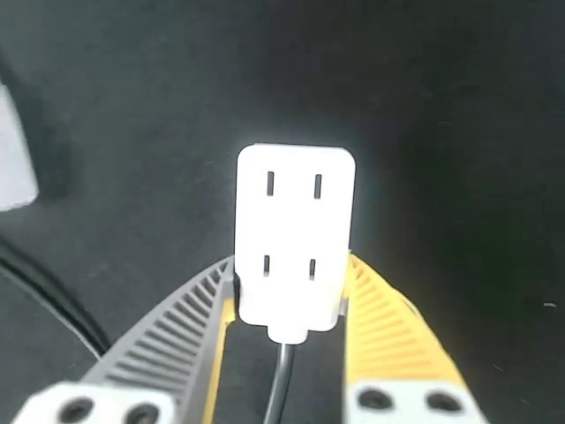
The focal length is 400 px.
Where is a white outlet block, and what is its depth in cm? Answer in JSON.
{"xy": [295, 238], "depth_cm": 11.9}
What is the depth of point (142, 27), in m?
0.16
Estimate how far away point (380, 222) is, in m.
0.17
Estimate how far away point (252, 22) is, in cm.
15.5
